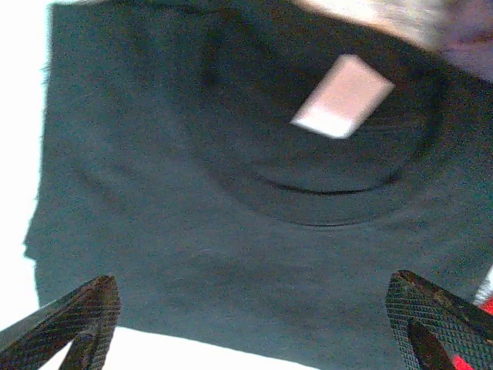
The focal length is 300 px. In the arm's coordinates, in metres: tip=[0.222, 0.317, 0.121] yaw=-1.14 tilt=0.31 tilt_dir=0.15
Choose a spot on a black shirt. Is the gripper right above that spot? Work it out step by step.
Black shirt: at (231, 208)
Spot straight below the gripper: (237, 207)
Offset right in the picture ≈ -0.004 m
Offset up in the picture ≈ -0.001 m
Picture right, in the arm's axes = (cos(yaw), sin(yaw)) = (cos(-1.14), sin(-1.14)) = (0.418, -0.909)
Picture up, in the arm's axes = (-sin(yaw), cos(yaw)) = (0.909, 0.418)
Move = offset right × picture right + offset up × picture up = -0.004 × (0.418, -0.909) + (-0.001) × (0.909, 0.418) = (-0.003, 0.003) m
New position = tip + move = (0.222, 0.317) + (-0.003, 0.003) = (0.219, 0.320) m
Distance to move = √((-0.003)² + 0.003²) = 0.004 m
Lined up (within 0.02 m)? 0.004 < 0.02, so yes
